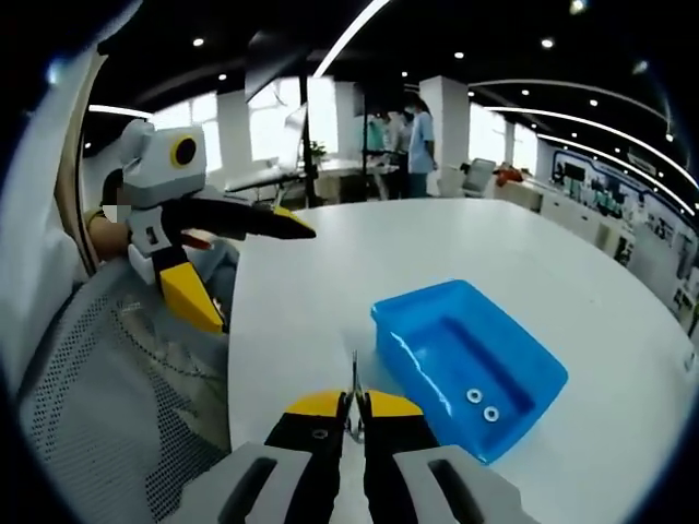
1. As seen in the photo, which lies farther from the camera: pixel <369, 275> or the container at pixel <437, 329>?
pixel <369, 275>
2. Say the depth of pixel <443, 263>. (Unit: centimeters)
around 39.1 cm
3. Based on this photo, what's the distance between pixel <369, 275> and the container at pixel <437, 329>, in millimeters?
around 145 mm
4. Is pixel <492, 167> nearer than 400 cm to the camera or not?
yes
